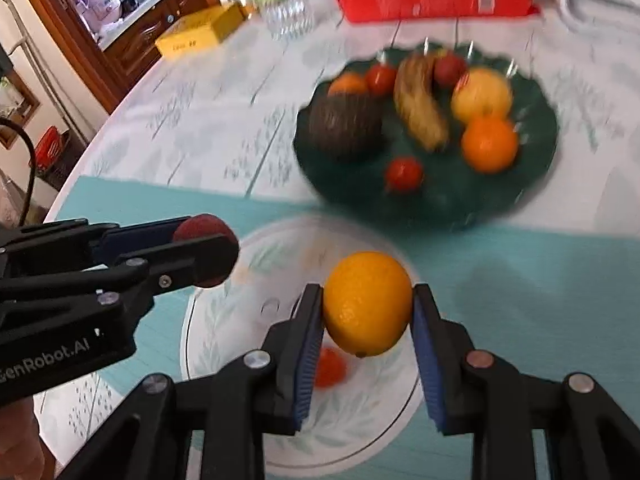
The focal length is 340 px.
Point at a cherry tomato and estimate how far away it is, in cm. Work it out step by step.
Location: (404, 176)
Opposite edges: (385, 174), (423, 174)
Apparent size = 423 - 385 = 38 px
True size ~ 3.0 cm
Distance from the camera = focal length * true size / apparent size = 340 * 3.0 / 38 = 26.8 cm
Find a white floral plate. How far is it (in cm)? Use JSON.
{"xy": [357, 417], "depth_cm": 19.2}
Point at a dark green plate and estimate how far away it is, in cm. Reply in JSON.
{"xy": [457, 196], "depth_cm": 26.2}
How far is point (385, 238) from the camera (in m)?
0.26
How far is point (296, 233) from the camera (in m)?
0.28
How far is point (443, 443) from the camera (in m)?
0.17
